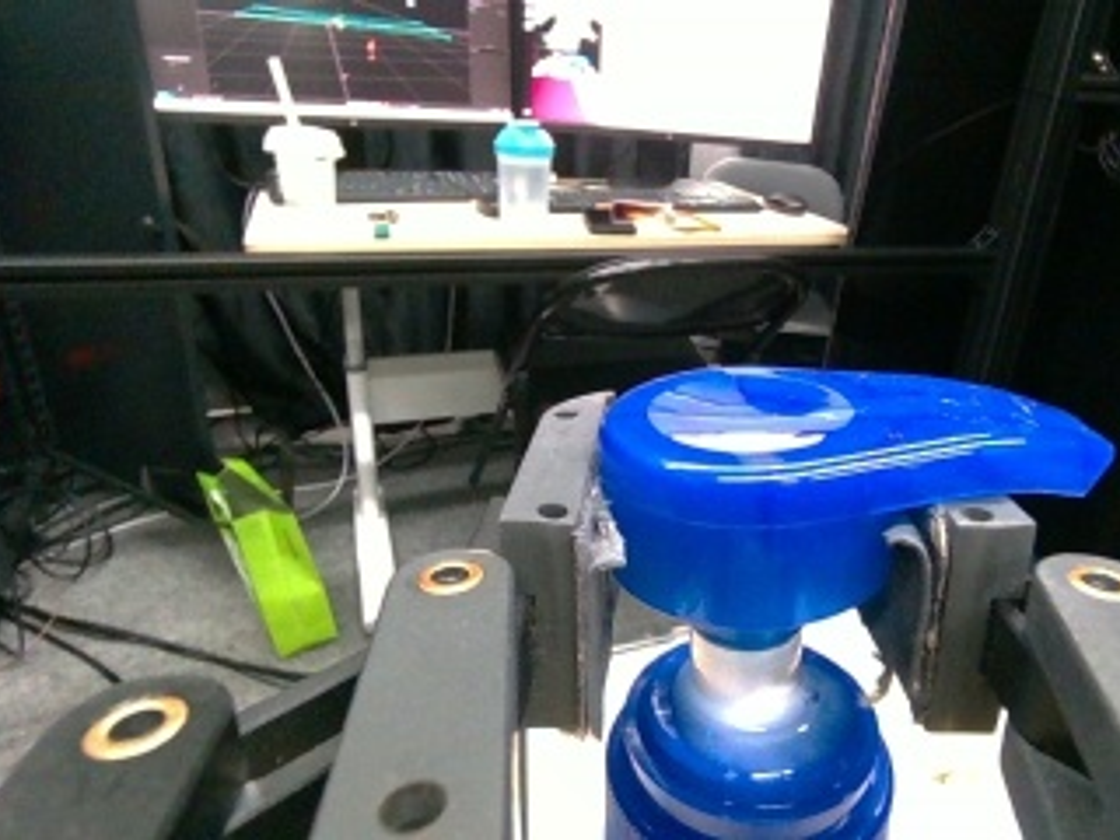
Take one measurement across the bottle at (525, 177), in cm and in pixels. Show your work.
Physical span ≈ 13.9 cm
Edge pixels: (525, 120), (525, 215)
Apparent span = 215 - 120 = 95 px
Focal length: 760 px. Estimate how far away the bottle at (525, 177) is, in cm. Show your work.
Depth = focal length × physical span / apparent span = 760 × 13.9 / 95 = 111.2 cm
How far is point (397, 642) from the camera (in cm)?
6.3
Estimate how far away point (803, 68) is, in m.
1.51
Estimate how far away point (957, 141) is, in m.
1.27
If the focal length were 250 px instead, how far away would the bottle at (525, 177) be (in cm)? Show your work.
Depth = focal length × physical span / apparent span = 250 × 13.9 / 95 = 36.6 cm
